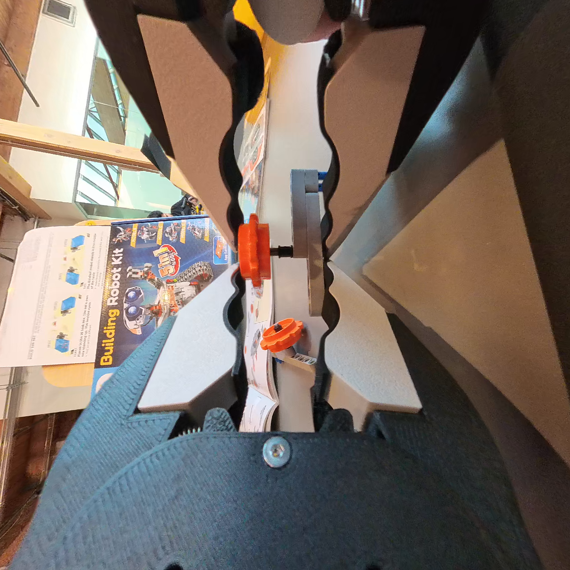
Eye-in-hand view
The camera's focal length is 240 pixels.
What's the distance to the surface at (231, 403) from the camera position? Tell me briefly.

7.7 centimeters, roughly.

Could you work out the distance between the surface at (378, 389) and the surface at (10, 134)? Tell me briefly.

About 388.8 centimeters apart.

For the log: distance between the surface at (557, 506) and the surface at (441, 202)? Tell me briefly.

About 10.0 centimeters apart.

6 centimeters: is the surface at (441, 202) farther than that from the camera? Return a boolean.

True

Which is the more distant of the surface at (10, 134) and the surface at (527, 468)? Tell me briefly.

Probably the surface at (10, 134).

